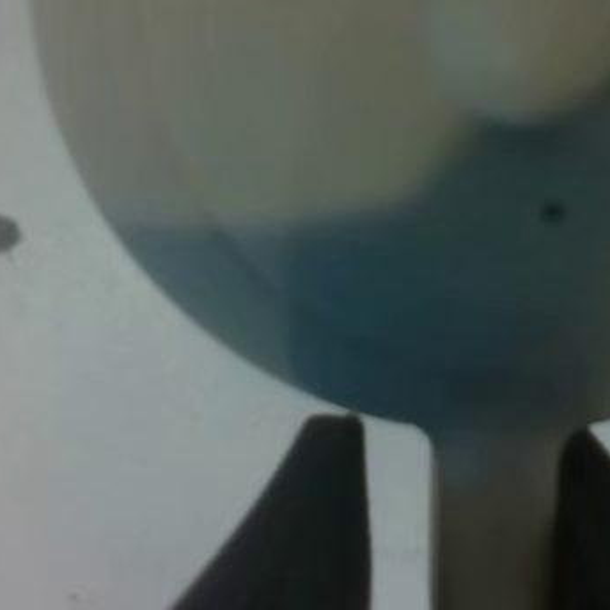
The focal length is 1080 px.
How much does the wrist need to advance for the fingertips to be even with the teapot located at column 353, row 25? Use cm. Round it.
5 centimetres.

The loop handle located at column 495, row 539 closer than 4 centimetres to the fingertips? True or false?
True.

